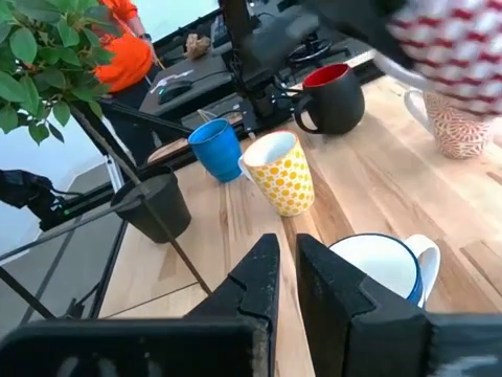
the red-and-white patterned mug at pixel (463, 134) left/right of gripper	Right
fingertip plane to the red-and-white patterned mug at pixel (463, 134)	0.34 metres
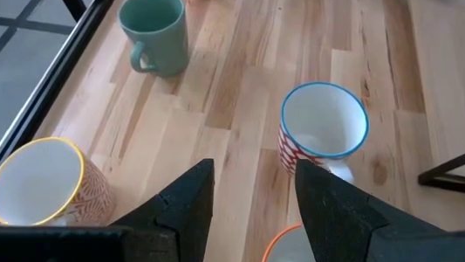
the blue-rimmed mug at pixel (324, 120) left/right of gripper	Right
fingertip plane to the orange-patterned mug at pixel (50, 190)	0.12 metres
